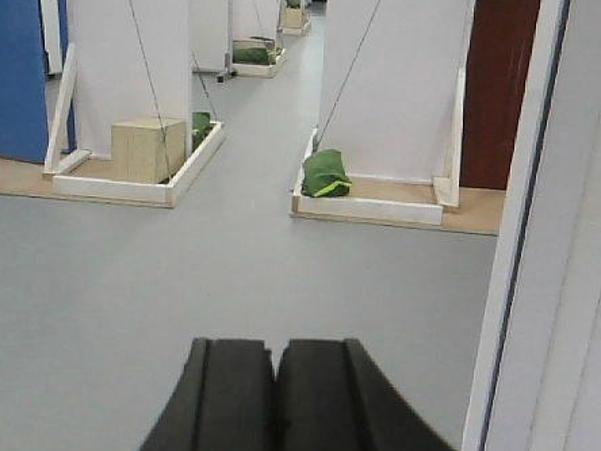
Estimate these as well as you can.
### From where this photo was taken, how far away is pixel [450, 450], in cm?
9

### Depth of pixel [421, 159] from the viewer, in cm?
328

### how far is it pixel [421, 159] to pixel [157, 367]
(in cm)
191

